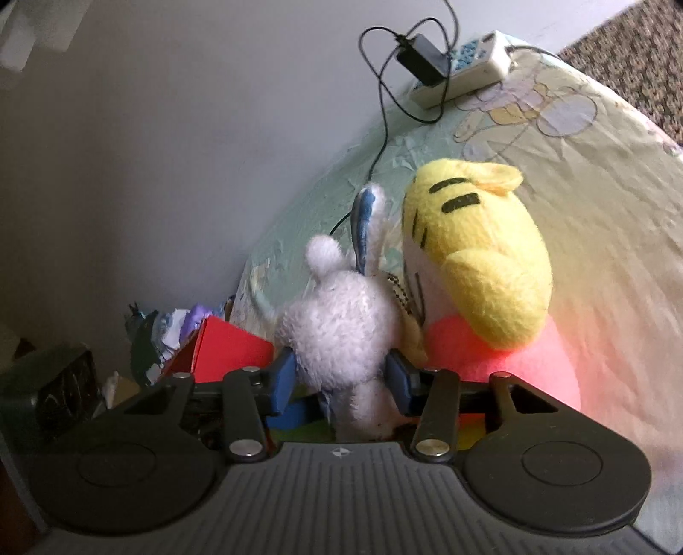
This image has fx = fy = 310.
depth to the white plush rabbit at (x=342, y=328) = 0.136 m
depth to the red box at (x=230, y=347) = 0.311 m
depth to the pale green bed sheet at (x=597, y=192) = 0.168 m
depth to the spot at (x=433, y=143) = 0.367 m
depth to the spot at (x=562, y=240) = 0.183 m
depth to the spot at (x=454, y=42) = 0.375 m
